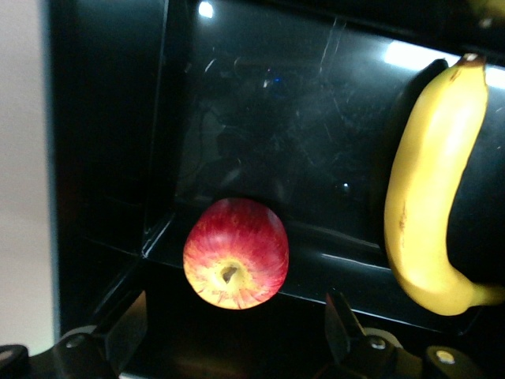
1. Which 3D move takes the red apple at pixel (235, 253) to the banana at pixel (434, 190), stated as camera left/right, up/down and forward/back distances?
right 12.1 cm / up 3.8 cm / back 0.3 cm
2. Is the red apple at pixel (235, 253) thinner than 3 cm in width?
nope
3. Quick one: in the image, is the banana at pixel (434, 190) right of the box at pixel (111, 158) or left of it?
right
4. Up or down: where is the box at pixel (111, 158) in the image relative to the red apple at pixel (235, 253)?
up
